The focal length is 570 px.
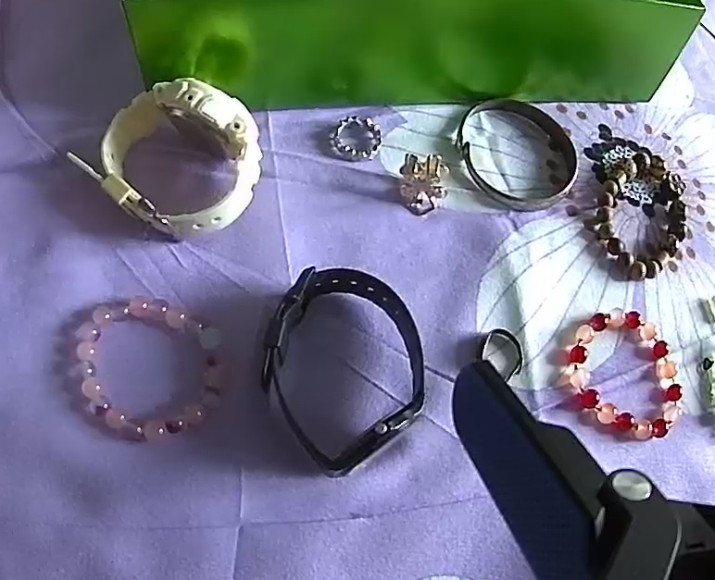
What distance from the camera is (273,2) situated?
0.190 metres

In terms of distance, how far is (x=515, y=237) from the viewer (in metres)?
0.241

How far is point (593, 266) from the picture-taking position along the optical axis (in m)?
0.243

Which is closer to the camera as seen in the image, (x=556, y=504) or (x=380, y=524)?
(x=556, y=504)

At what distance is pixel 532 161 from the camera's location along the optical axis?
26.1cm

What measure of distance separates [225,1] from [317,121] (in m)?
0.078

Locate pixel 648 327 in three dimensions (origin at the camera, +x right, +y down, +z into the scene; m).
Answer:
(0.132, 0.021, 0.232)

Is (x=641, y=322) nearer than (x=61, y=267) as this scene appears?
No

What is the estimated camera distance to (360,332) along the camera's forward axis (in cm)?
21.7

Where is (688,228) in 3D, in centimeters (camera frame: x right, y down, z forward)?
(17.5, -2.4, 26.0)

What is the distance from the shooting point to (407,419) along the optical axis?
18.0cm

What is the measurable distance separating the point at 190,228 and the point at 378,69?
10.7 cm

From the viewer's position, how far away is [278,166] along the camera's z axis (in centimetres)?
23.9

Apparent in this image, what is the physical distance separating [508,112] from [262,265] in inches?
5.78

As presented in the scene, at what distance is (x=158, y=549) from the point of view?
175 millimetres

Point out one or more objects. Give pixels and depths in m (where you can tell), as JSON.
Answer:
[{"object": "pink bead bracelet", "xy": [146, 369]}, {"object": "black watch", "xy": [341, 369], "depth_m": 0.211}, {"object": "cream watch", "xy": [183, 155], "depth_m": 0.235}]

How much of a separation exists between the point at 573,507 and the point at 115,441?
0.531 feet
